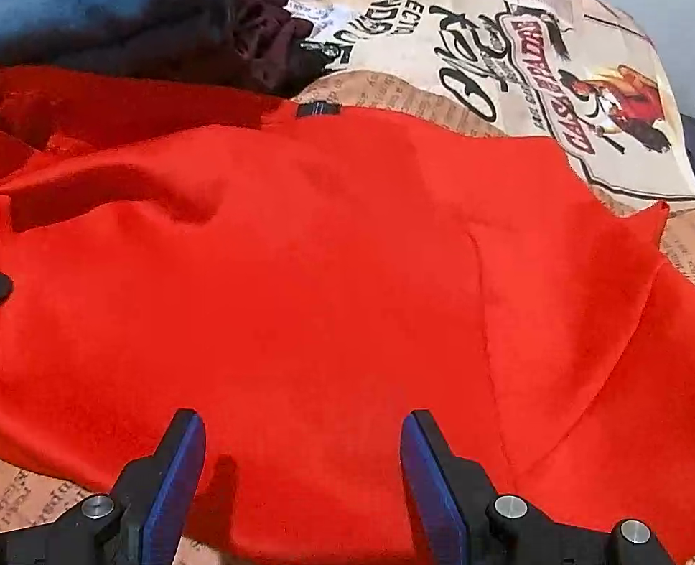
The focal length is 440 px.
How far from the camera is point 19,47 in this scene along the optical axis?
0.633ft

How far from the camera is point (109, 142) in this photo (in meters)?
0.229

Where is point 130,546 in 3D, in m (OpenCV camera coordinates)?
(-0.037, 0.046, 0.060)

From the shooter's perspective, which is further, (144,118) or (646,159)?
(646,159)

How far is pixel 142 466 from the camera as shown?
8.2 cm

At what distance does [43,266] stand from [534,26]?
0.584 metres

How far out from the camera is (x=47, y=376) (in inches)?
5.99

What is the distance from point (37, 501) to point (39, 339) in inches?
2.89

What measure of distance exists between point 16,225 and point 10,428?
0.123 meters

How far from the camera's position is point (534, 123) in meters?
0.354

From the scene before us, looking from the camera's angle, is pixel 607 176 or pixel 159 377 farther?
pixel 607 176

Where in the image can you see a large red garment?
(312, 296)

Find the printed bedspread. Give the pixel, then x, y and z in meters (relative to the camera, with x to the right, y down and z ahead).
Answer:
[492, 30], at (0.189, -0.317, 0.471)

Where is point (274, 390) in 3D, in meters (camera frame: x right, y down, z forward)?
(-0.026, 0.039, 0.154)

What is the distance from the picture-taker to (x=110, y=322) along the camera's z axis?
16.5 centimetres

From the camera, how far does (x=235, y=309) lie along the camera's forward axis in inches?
6.77

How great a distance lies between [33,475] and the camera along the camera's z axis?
148 millimetres

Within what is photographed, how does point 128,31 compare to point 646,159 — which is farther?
point 646,159
